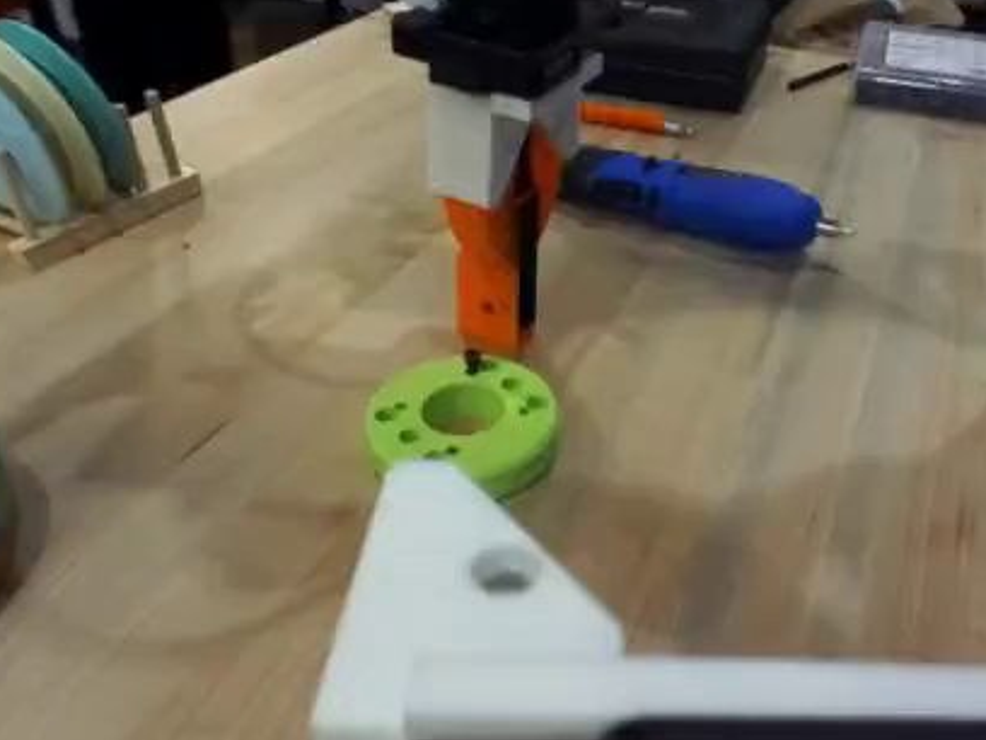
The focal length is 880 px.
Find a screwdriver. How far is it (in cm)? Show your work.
Position in the image: (747, 211)
Edges: (702, 238), (715, 169)
Span in pixels = √((715 − 702)² + (238 − 169)²) = 70 px
Physical span ≈ 4.5 cm
Depth = focal length × physical span ÷ span in pixels = 880 × 4.5 ÷ 70 = 56.6 cm
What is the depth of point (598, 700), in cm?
9.9
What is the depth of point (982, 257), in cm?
58.7
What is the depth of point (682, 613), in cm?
34.2
